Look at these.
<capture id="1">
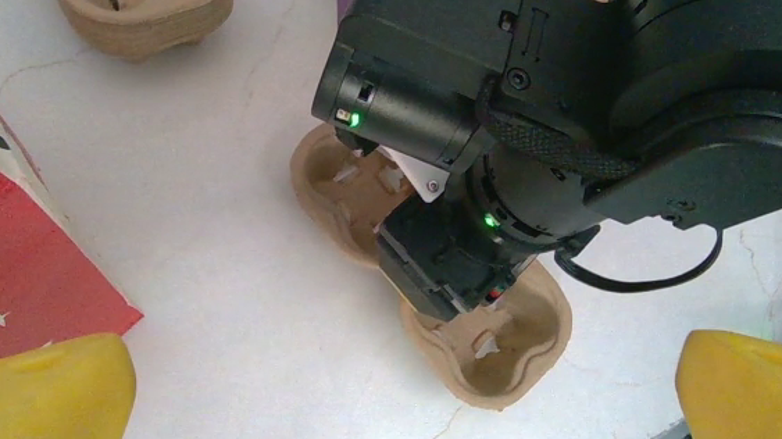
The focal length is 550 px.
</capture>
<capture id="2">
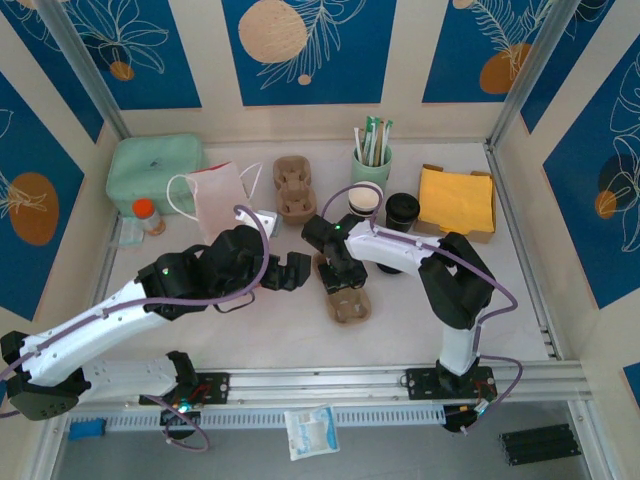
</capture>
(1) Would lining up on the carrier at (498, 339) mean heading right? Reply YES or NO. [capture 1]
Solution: YES
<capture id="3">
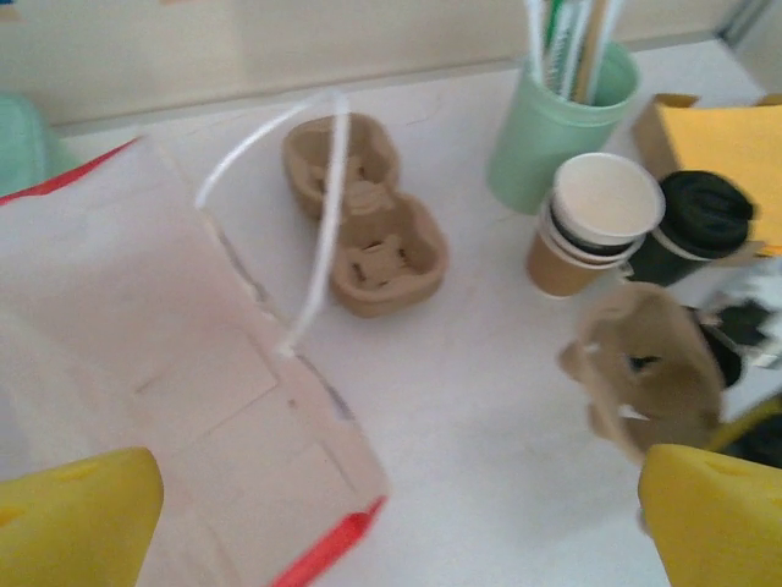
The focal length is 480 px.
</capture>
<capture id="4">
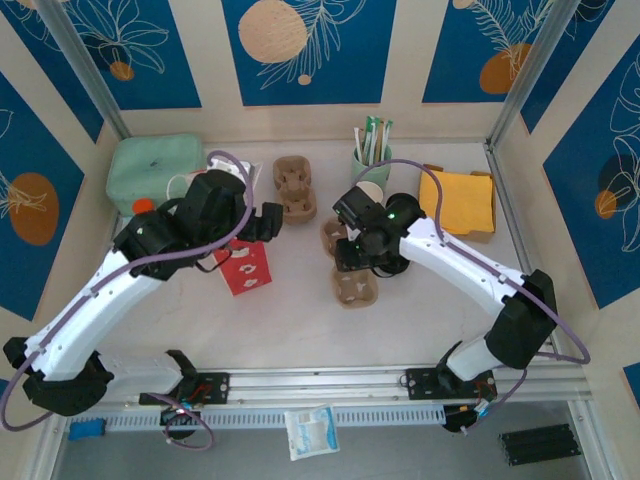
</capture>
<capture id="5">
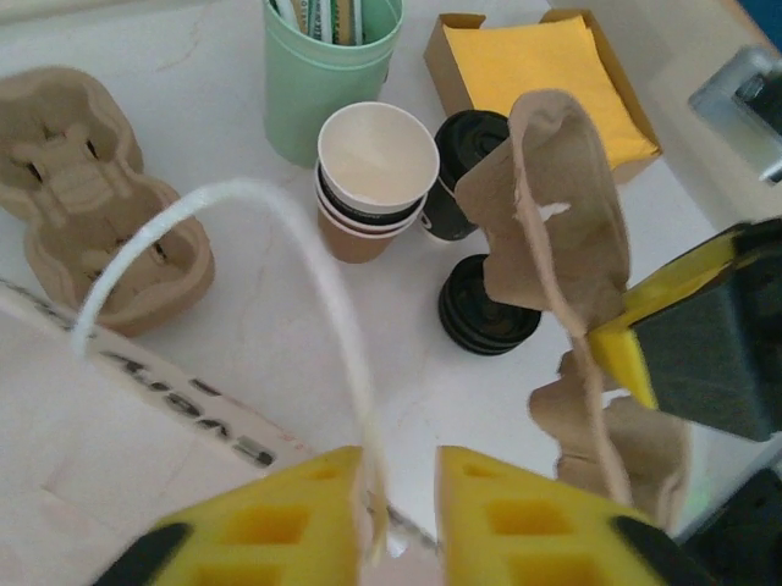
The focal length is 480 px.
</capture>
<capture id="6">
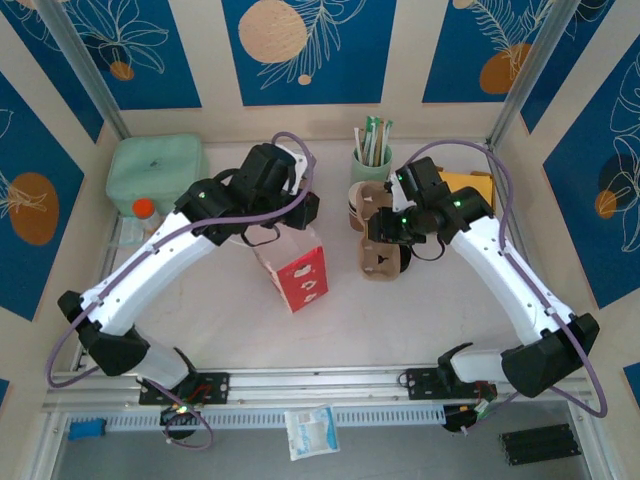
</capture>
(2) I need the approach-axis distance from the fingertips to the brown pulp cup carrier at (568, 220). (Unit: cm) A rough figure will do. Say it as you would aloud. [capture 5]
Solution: Eighteen centimetres
